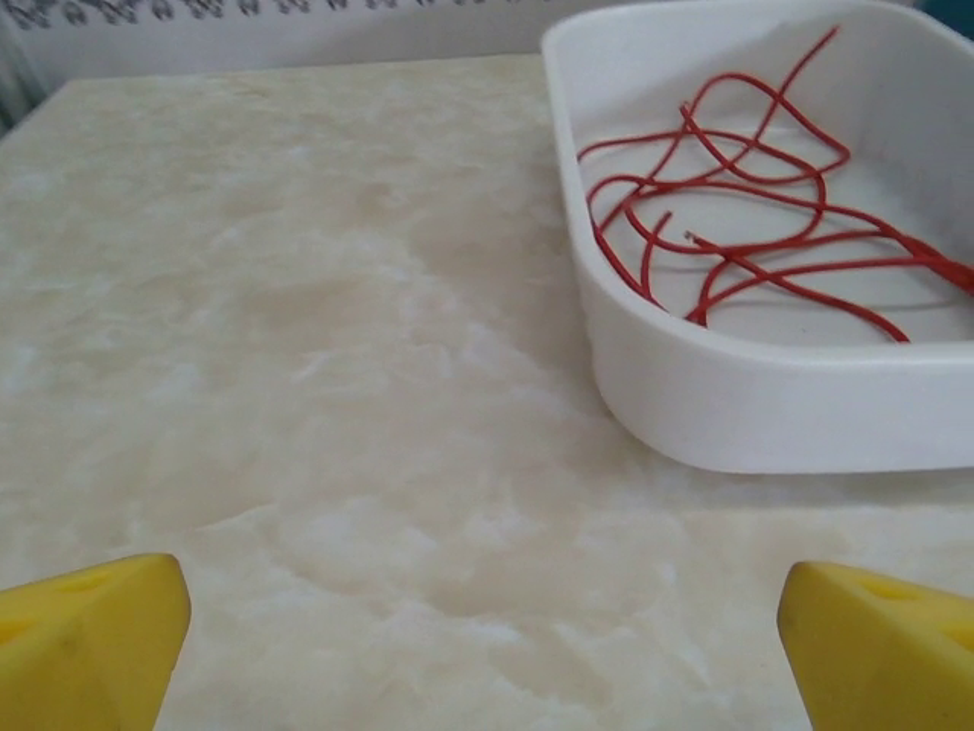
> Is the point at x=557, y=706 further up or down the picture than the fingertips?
down
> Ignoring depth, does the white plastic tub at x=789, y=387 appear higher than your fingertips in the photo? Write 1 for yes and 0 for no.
1
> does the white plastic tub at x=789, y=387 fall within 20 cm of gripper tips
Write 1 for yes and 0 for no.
1
